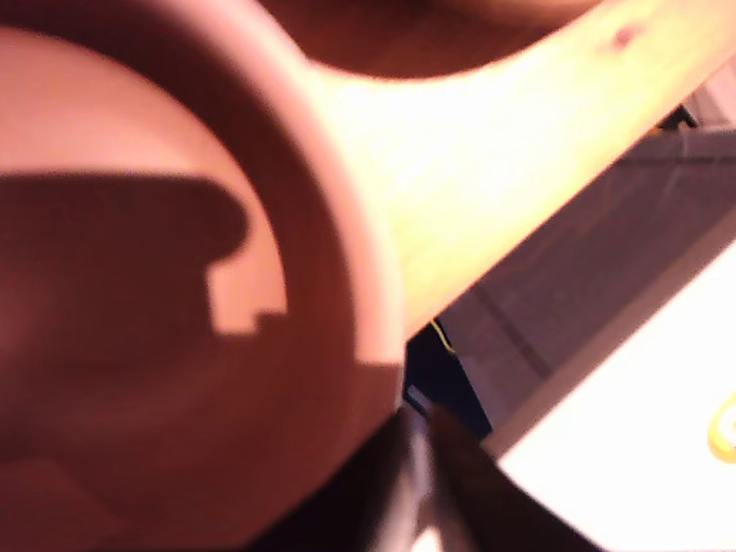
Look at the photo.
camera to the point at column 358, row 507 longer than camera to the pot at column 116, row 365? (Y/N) N.
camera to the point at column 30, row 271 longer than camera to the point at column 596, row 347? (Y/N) N.
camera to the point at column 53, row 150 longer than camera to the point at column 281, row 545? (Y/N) Y.
